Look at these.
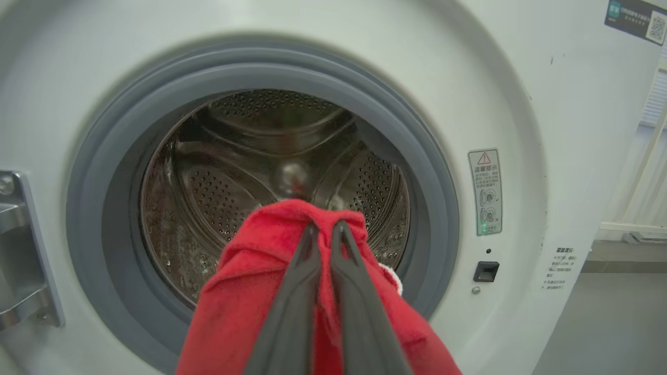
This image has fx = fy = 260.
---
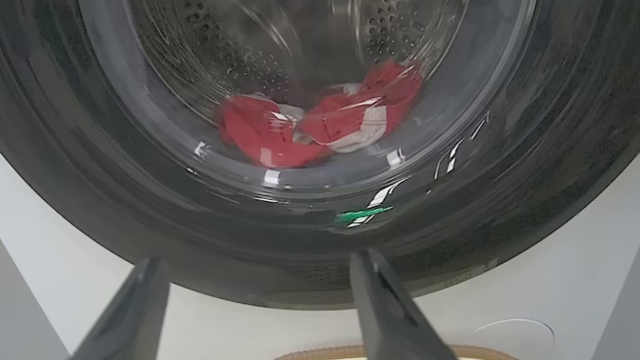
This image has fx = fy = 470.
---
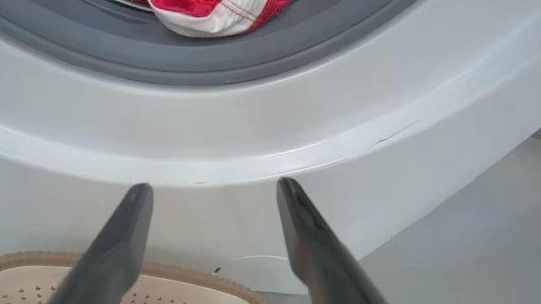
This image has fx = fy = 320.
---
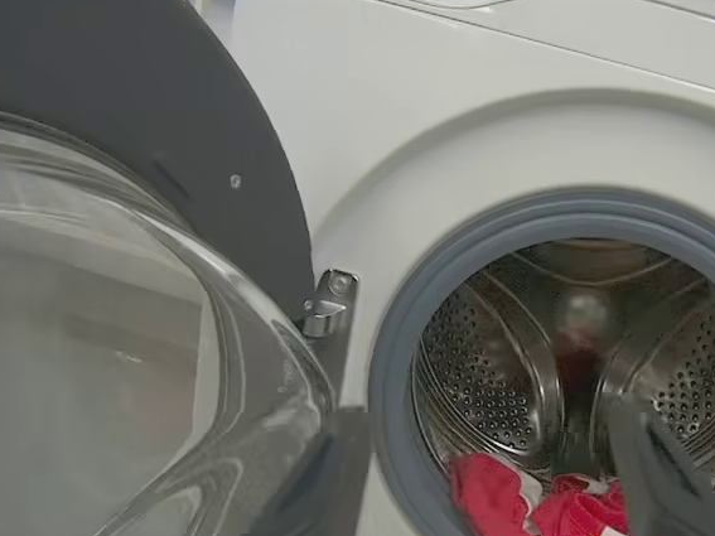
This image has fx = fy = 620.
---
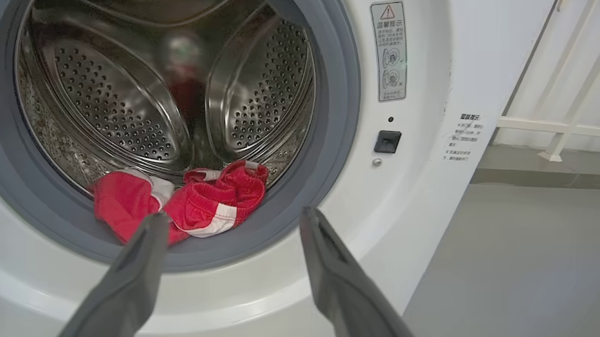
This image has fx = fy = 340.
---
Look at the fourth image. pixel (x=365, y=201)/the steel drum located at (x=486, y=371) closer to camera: Pixel (x=365, y=201)
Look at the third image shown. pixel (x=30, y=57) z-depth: 149 millimeters
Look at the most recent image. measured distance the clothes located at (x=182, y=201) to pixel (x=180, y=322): 132 millimeters
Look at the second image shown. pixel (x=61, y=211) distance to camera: 322 millimeters
